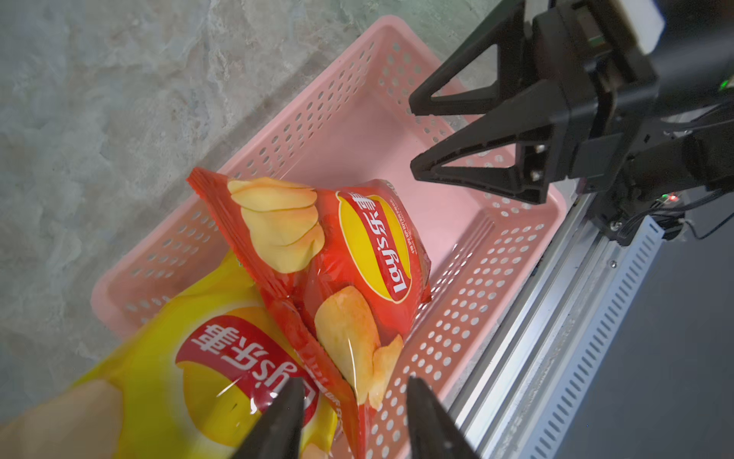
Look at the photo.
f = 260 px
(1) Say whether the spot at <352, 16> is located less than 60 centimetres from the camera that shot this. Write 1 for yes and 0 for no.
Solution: 1
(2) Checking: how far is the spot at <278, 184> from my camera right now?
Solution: Approximately 15.7 centimetres.
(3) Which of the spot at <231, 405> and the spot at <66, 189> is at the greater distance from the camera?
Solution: The spot at <66, 189> is more distant.
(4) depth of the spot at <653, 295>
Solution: About 35.8 centimetres from the camera.
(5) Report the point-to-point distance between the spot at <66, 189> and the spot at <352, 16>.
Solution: About 36.2 centimetres apart.
